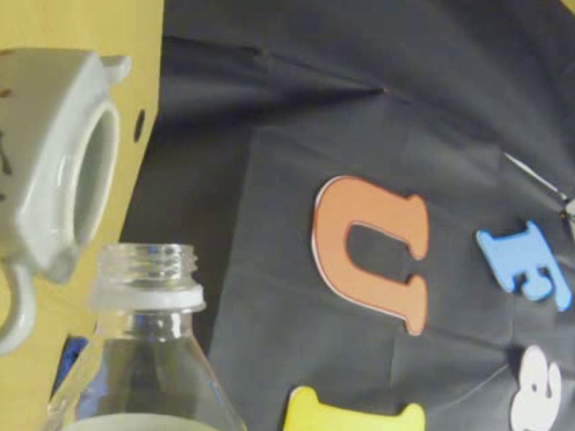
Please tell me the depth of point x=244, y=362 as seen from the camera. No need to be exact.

About 67 centimeters.

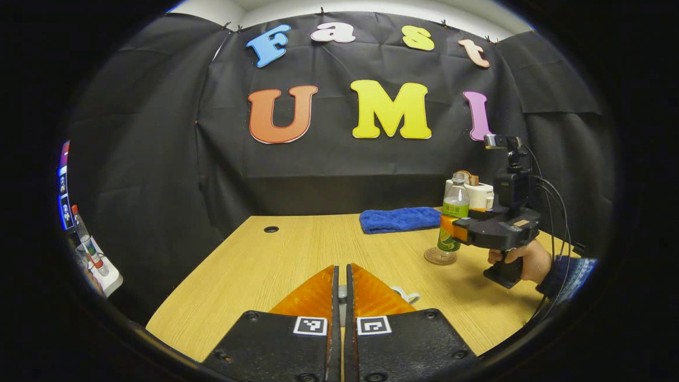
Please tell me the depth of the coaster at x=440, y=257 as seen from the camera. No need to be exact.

About 38 centimeters.

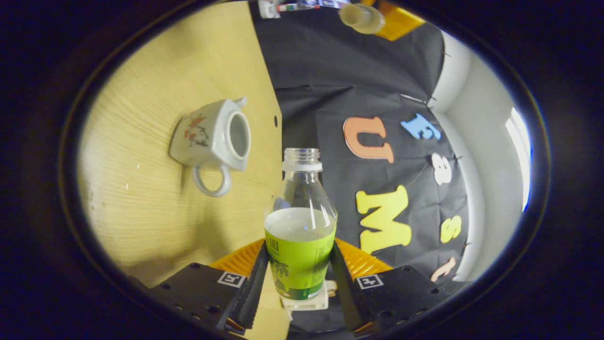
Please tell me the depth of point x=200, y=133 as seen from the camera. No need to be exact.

About 11 centimeters.

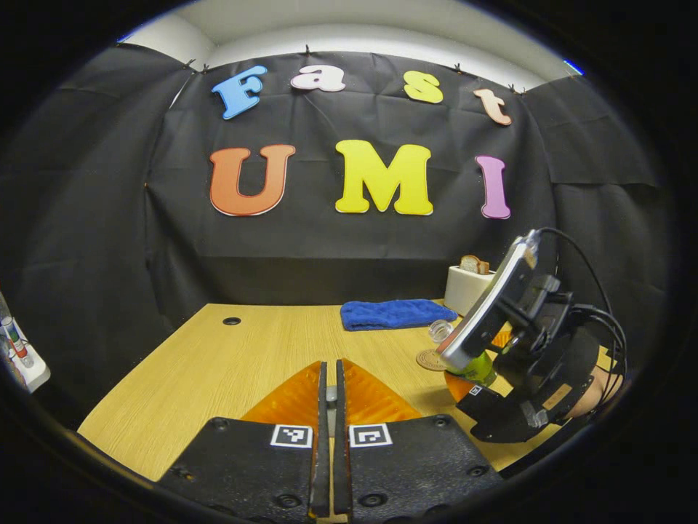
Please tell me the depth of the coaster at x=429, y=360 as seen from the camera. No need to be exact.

About 41 centimeters.

